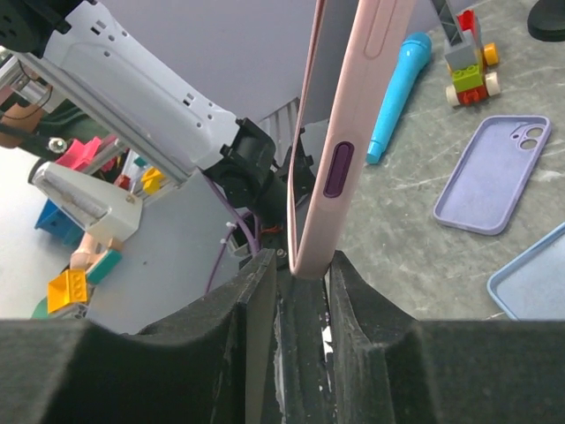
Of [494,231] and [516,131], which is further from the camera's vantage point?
[516,131]

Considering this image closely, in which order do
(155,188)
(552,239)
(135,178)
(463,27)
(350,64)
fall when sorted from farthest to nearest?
(135,178) → (155,188) → (463,27) → (552,239) → (350,64)

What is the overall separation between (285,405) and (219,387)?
1.159 feet

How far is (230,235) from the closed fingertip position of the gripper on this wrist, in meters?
0.468

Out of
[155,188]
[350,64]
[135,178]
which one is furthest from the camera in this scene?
[135,178]

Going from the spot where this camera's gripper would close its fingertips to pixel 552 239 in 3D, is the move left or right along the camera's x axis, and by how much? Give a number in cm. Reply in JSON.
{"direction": "right", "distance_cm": 22.8}

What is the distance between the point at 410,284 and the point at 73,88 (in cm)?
63.9

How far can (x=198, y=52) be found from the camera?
69.0 cm

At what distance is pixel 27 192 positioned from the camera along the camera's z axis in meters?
2.963

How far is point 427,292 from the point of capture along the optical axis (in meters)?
0.363

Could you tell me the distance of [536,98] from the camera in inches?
16.40

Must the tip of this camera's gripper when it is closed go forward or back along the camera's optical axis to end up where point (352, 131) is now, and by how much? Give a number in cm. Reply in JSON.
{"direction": "back", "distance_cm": 5.1}

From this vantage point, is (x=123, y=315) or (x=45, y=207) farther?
(x=45, y=207)

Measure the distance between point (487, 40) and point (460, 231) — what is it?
32.8cm

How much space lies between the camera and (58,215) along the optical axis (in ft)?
9.326

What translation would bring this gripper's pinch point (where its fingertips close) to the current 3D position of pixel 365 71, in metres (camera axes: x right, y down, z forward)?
(0.012, -0.051, -0.062)

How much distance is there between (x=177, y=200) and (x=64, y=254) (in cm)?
259.9

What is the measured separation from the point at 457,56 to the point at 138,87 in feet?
1.195

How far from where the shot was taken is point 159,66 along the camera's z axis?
0.421 metres

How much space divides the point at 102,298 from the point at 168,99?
496 mm

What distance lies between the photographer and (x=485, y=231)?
35.5cm

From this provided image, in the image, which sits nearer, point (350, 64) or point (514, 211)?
point (350, 64)

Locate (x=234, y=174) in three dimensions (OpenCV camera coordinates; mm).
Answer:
(-57, -45, 469)

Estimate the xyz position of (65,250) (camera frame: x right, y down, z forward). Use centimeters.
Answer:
(-162.1, 28.8, 301.4)

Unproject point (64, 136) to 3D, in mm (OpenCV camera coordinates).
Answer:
(-742, -259, 1372)

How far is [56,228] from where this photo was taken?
2917 millimetres

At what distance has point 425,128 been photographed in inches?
19.68
